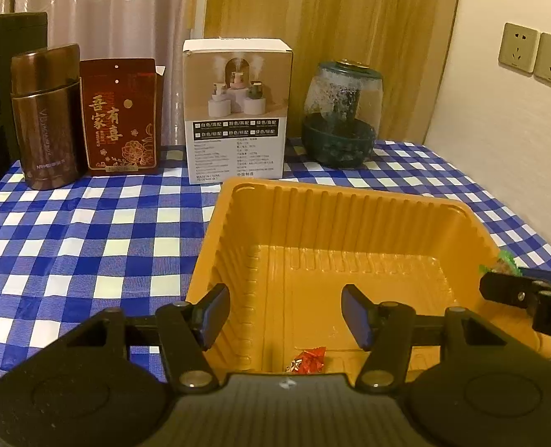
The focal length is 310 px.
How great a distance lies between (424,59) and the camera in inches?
20.83

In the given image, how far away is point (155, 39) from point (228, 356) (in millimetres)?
1267

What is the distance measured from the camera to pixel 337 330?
0.247 metres

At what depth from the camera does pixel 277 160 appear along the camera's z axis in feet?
1.398

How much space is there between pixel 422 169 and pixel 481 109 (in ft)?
0.605

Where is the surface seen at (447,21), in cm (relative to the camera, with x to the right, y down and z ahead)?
(36.6, -43.3, 48.2)

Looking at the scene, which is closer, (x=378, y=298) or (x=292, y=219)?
(x=378, y=298)

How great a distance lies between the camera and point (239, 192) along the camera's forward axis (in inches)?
11.78

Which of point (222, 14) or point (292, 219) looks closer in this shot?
point (292, 219)

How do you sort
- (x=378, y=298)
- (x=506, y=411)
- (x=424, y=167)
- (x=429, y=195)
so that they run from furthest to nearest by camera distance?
(x=424, y=167)
(x=429, y=195)
(x=378, y=298)
(x=506, y=411)

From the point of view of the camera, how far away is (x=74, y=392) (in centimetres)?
4.9

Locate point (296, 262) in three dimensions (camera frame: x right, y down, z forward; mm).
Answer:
(21, 39, 311)

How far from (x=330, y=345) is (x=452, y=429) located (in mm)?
204

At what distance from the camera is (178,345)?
75 millimetres

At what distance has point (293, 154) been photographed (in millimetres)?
516

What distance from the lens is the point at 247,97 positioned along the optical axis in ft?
1.181

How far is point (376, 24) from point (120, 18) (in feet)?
3.507
